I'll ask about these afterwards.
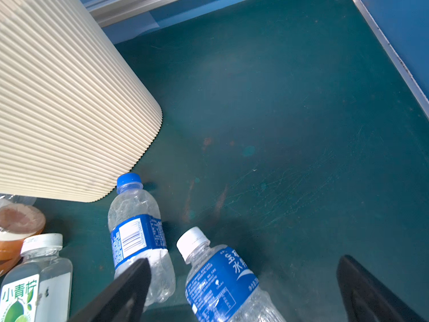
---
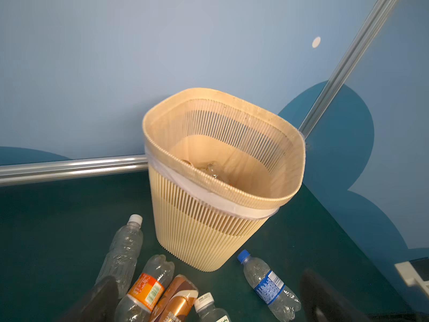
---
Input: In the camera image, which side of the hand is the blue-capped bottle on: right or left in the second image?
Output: right
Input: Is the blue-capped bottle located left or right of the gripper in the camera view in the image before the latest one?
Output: left
